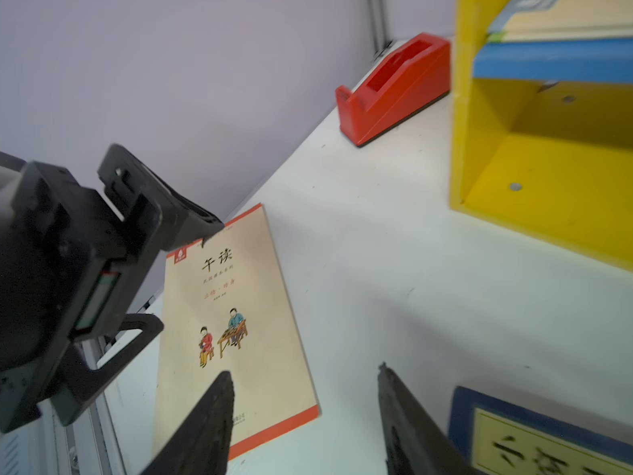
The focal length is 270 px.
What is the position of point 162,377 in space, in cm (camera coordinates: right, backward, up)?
(-16.8, -28.8, -14.1)

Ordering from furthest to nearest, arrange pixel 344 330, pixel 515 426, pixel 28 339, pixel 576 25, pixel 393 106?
pixel 393 106 → pixel 344 330 → pixel 515 426 → pixel 576 25 → pixel 28 339

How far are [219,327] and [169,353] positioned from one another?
0.066m

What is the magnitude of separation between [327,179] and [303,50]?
228mm

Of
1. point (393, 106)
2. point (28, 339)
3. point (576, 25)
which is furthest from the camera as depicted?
point (393, 106)

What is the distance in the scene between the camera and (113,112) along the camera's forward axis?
1.000 feet

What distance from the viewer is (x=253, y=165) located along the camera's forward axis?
450 mm

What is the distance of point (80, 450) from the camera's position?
0.271 meters

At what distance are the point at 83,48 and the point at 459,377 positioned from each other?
1.513 ft

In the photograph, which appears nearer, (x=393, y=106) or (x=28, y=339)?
(x=28, y=339)

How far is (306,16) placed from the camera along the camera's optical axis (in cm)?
42.6

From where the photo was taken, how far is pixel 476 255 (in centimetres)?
25.2

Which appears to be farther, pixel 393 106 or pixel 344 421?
pixel 393 106

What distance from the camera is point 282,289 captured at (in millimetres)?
301

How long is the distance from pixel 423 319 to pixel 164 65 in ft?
1.292

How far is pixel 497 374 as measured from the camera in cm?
20.1

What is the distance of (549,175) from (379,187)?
0.518ft

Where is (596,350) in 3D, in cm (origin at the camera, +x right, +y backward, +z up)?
(18.6, -19.2, -7.0)

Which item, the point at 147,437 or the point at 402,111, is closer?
the point at 147,437

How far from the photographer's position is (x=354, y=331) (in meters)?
0.250

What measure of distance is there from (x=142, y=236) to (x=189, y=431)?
8.8 centimetres

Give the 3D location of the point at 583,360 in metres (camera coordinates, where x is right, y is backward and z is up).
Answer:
(0.177, -0.191, -0.076)

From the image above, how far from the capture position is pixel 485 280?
238 millimetres
